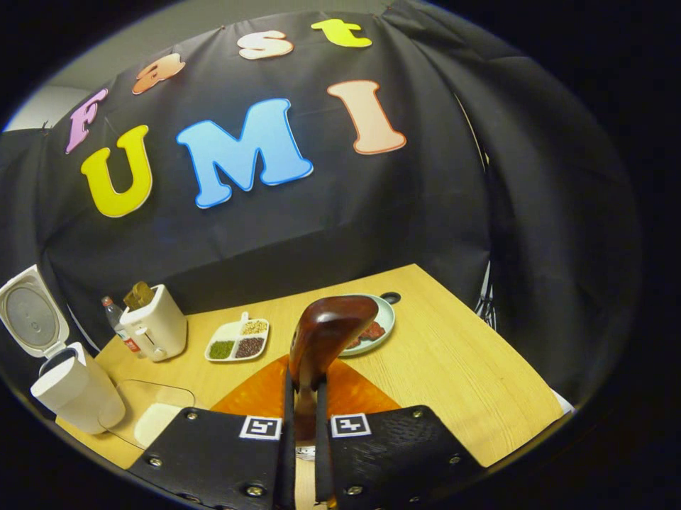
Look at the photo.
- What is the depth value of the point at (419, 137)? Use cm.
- 56.6 cm
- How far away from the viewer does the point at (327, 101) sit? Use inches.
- 20.0 in
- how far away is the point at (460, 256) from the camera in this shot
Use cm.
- 68.3 cm
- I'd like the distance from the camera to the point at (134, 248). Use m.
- 0.519 m
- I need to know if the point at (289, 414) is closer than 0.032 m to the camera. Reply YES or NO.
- NO
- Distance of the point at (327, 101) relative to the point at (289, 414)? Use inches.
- 28.2 in
